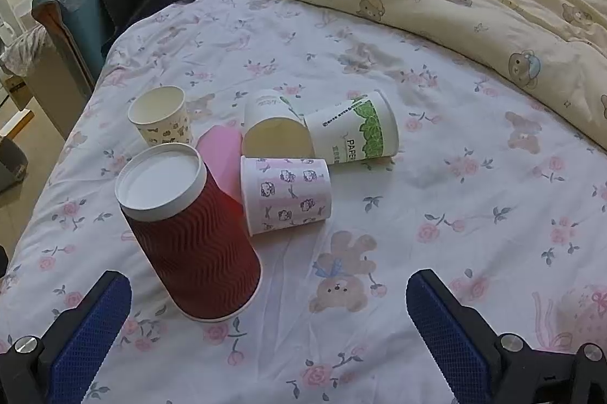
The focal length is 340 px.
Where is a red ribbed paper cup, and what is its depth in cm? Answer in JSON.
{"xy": [177, 212], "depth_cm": 18.5}
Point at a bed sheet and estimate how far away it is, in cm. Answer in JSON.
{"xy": [316, 401], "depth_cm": 18.1}
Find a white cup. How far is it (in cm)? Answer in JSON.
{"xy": [159, 114], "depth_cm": 35.5}
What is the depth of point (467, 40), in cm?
38.7
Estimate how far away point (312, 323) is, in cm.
23.5
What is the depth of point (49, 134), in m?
1.48
